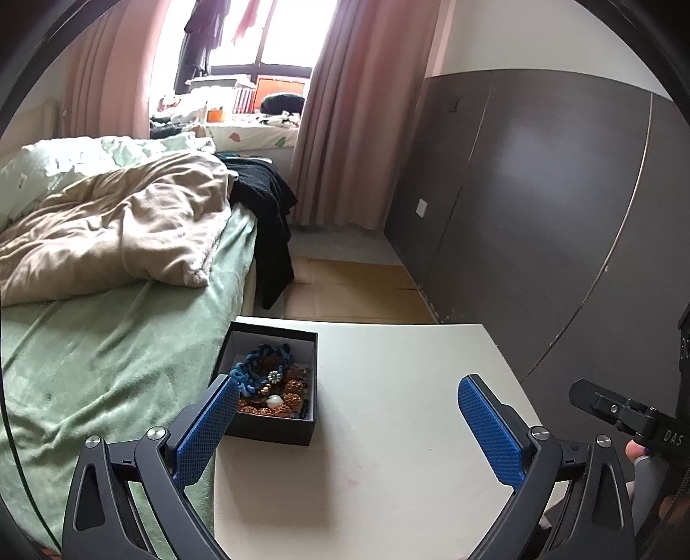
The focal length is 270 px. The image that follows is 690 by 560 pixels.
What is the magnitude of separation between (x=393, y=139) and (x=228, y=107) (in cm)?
147.3

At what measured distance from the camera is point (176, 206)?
47.3 centimetres

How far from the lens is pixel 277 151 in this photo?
1403 mm

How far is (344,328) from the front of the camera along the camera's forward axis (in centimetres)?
39.9

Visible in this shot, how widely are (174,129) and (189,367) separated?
5.510ft

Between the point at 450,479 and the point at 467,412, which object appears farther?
the point at 450,479

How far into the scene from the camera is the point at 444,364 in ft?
1.234

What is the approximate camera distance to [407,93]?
116.4 centimetres

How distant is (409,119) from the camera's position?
1.303m

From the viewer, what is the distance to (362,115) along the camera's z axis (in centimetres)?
125.0

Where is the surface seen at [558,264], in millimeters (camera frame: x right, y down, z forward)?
(602, -100, 575)

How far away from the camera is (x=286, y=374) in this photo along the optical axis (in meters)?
0.273

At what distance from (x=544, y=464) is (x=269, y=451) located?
25.0 cm

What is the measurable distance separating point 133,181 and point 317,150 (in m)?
1.056

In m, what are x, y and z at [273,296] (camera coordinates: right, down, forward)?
(-0.303, -0.011, 1.066)

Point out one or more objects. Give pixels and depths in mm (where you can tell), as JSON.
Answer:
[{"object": "bed", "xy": [108, 345]}, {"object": "dark panelled wall", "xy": [560, 216], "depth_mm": 557}, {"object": "small black box", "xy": [276, 424], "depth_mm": 211}, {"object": "white table", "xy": [387, 431], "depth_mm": 276}]

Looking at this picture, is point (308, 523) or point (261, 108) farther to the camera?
point (261, 108)

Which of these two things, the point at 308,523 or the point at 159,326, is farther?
the point at 159,326
